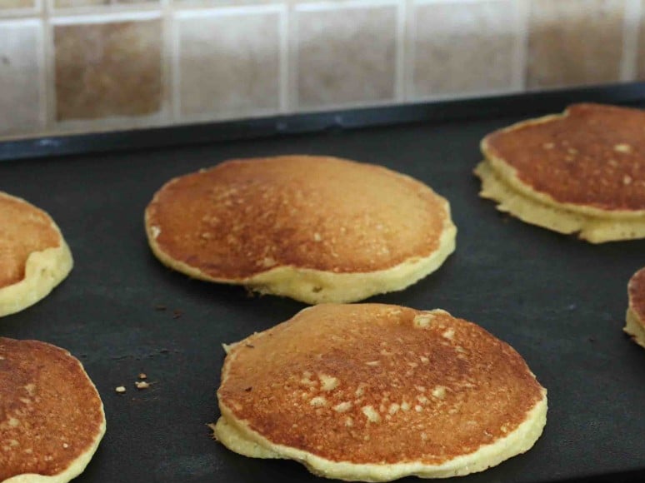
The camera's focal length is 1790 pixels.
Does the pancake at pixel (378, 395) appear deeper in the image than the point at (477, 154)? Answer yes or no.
No
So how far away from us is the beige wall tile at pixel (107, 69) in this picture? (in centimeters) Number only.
86.1
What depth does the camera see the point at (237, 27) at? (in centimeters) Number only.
87.3
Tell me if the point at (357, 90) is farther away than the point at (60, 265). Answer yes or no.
Yes
